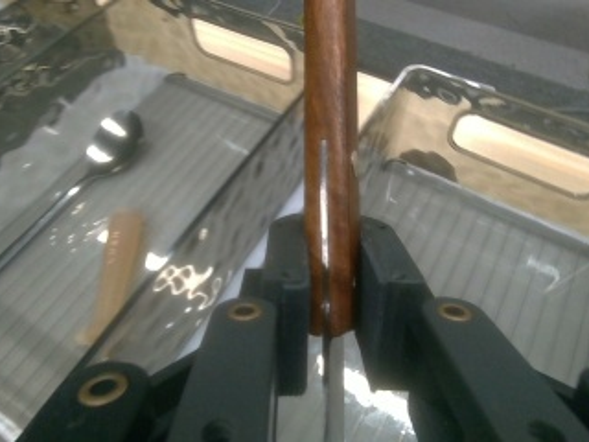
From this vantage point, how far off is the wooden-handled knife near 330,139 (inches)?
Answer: 3.6in
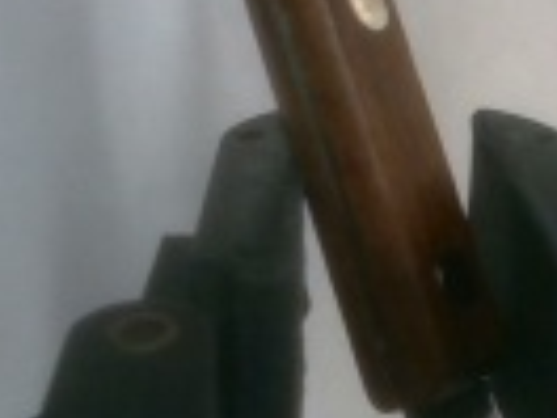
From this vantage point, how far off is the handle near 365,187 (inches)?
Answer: 3.1in
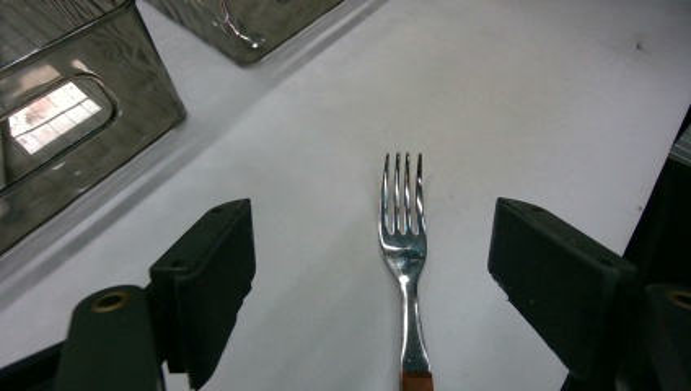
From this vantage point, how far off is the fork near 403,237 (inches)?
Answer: 7.3in
